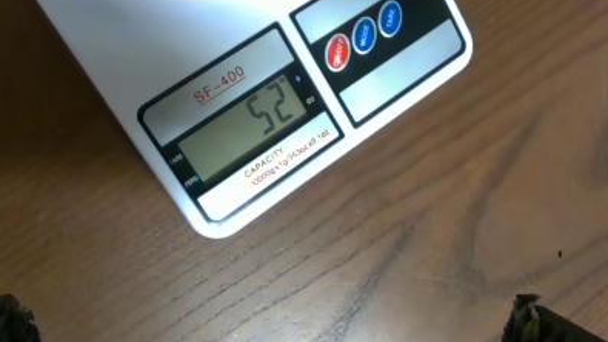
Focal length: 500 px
<question>Between the point at <207, 319> and the point at <479, 201>, which is further from where the shot was taken?</question>
<answer>The point at <479, 201></answer>
<question>Between the point at <36, 264> and the point at <462, 156>, which is further from where the shot was taken?</question>
<answer>The point at <462, 156></answer>
<question>At what distance from the camera does the point at <42, 185> appear?</question>
<answer>Around 19.1 centimeters</answer>
<question>The point at <214, 316> closer than 9 centimeters to the lens? (Y/N)</question>
<answer>N</answer>
<question>what is distance of the point at <322, 42> to the camera</question>
<answer>Around 20.3 centimeters</answer>
